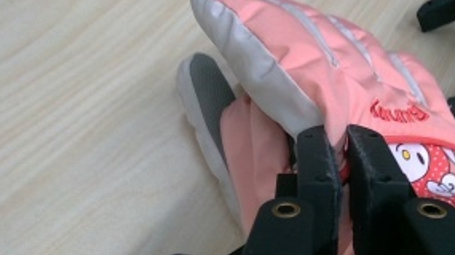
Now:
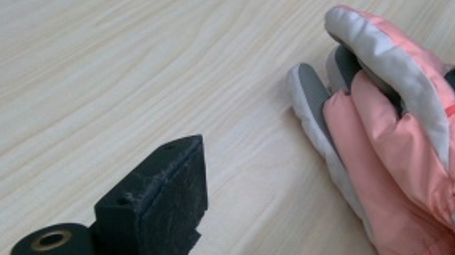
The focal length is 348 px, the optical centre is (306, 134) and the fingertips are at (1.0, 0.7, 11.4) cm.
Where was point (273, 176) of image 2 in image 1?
[153, 207]
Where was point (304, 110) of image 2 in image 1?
[196, 119]
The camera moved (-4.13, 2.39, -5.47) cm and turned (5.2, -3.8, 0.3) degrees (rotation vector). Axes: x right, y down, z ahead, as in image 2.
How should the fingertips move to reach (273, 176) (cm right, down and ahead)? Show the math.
In image 1: (153, 207)
Lens distortion: small
With the camera's turn undone = (153, 207) rotated by (-5.2, 3.8, -0.3) degrees = (177, 239)
Shift in x = 177 - 273 = -96 px
Pixels from centre = 177 - 306 = -129 px
Depth = (focal length × move right - pixels from centre × move ahead) / shift = (348 × (-4.13) - (-129) × (-5.47)) / (-96) = (-1437.24 - 705.63) / (-96) = -2142.87 / (-96) = 22.3 cm
Right of the camera = (x - centre x) × depth / focal length = (273 - 306) × 22.3 / 348 = -2.1 cm
Down from the camera = (y - centre y) × depth / focal length = (176 - 134) × 22.3 / 348 = 2.7 cm
Offset = (right, down, depth) - fingertips = (-2.1, 2.7, 22.3) - (1.0, 0.7, 11.4) = (-3.1, 2.0, 10.9) cm
Would closing now pinch that exact spot? no
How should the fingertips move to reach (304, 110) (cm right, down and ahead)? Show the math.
In image 1: (196, 119)
Lens distortion: small
With the camera's turn undone = (196, 119) rotated by (-5.2, 3.8, -0.3) degrees = (221, 151)
Shift in x = 221 - 304 = -83 px
Pixels from centre = 221 - 306 = -85 px
Depth = (focal length × move right - pixels from centre × move ahead) / shift = (348 × (-4.13) - (-85) × (-5.47)) / (-83) = (-1437.24 - 464.95) / (-83) = -1902.19 / (-83) = 22.9 cm
Right of the camera = (x - centre x) × depth / focal length = (304 - 306) × 22.9 / 348 = -0.1 cm
Down from the camera = (y - centre y) × depth / focal length = (110 - 134) × 22.9 / 348 = -1.6 cm
Offset = (right, down, depth) - fingertips = (-0.1, -1.6, 22.9) - (1.0, 0.7, 11.4) = (-1.1, -2.3, 11.5) cm
Would closing now pinch that exact spot? no
